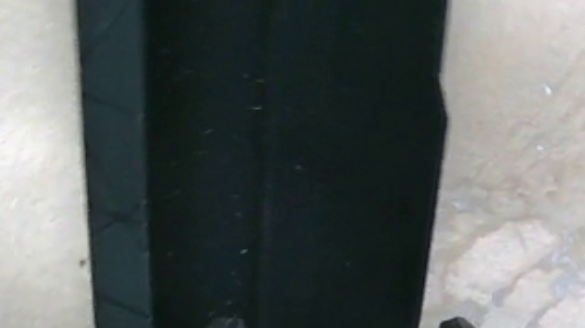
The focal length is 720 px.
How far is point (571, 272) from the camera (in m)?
0.273
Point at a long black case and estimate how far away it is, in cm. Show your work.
Pixel: (272, 121)
Opposite edges: (84, 148), (439, 174)
Apparent size = √((439 - 84)² + (174 - 148)²) = 356 px
Actual size ≈ 10.0 cm
Depth = focal length × actual size / apparent size = 720 × 10.0 / 356 = 20.2 cm
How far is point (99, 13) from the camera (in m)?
0.181
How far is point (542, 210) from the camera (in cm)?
26.0
